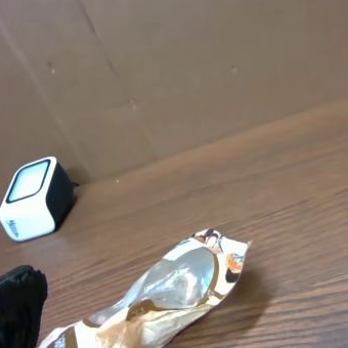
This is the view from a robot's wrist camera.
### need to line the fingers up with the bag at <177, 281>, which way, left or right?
left

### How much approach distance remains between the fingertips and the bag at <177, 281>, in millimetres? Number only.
138

